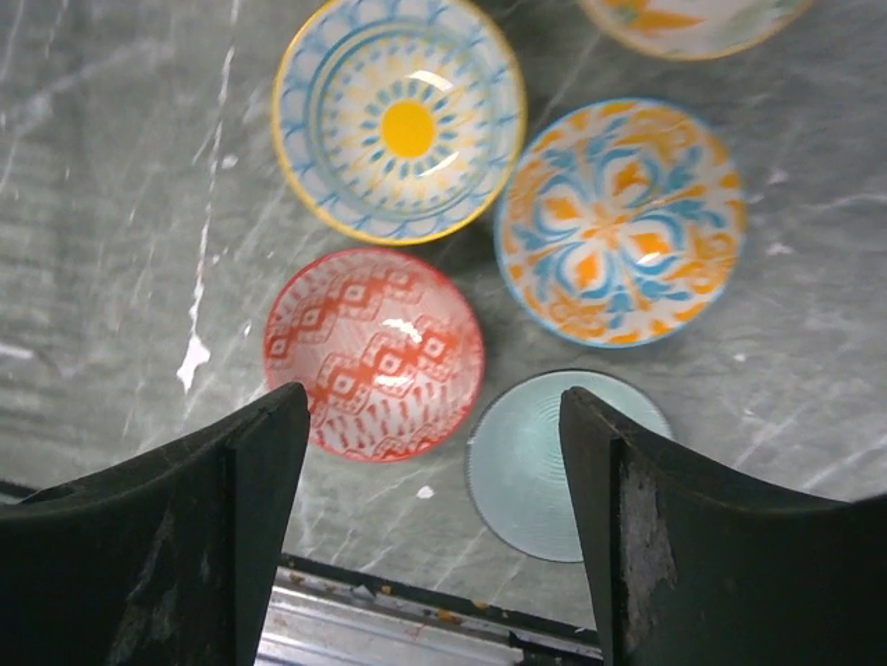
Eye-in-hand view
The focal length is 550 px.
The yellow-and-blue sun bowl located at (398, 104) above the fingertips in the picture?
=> yes
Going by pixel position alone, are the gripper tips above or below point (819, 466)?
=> above
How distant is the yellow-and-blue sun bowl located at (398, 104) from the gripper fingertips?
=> 21.3 cm
